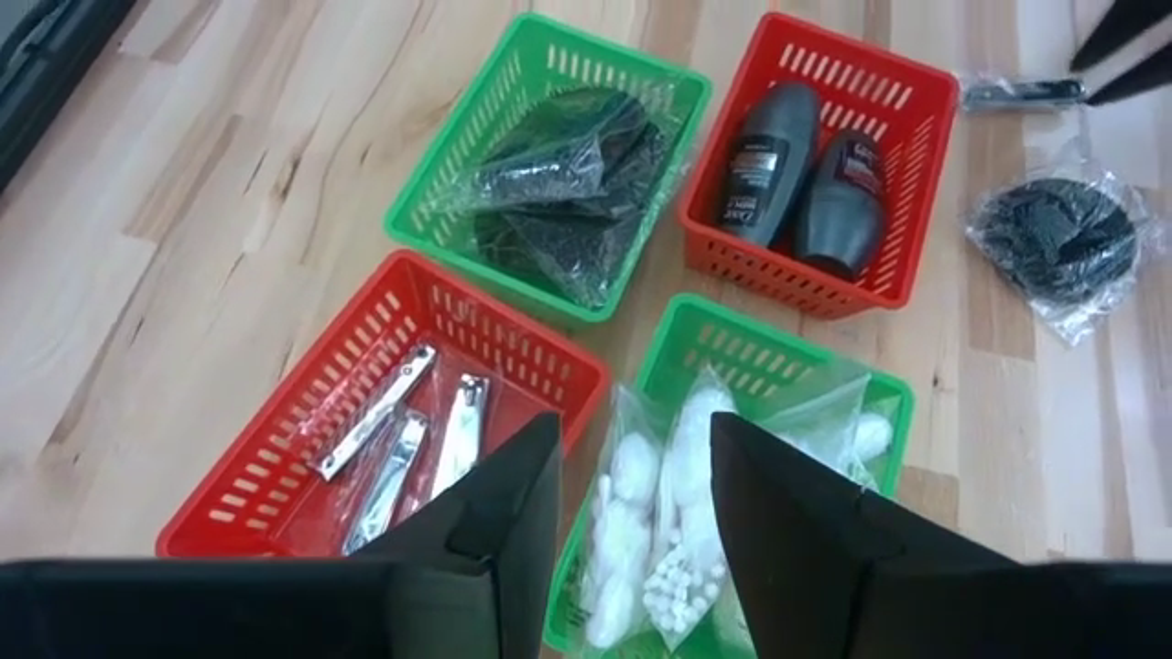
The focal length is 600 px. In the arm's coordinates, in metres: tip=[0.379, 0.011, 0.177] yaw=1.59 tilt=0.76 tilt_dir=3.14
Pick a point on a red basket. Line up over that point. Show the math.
Red basket: pixel (889, 97)
Where the gripper would land: (611, 516)
Error right in the picture: about 0.166 m
Error up in the picture: about 0.236 m
Picture right, in the arm's axes = (cos(yaw), sin(yaw)) = (cos(1.59), sin(1.59)) = (-0.019, 1.000)
Picture up, in the arm's axes = (-sin(yaw), cos(yaw)) = (-1.000, -0.019)
Move = error right * picture right + error up * picture up = 0.166 * (-0.019, 1.000) + 0.236 * (-1.000, -0.019) = (-0.239, 0.162) m
New position = tip + move = (0.379, 0.011) + (-0.239, 0.162) = (0.140, 0.173) m
Distance to move = sqrt((-0.239)^2 + 0.162^2) = 0.289 m
Lined up to begin with (within 0.02 m)? 0.289 >= 0.02, so no
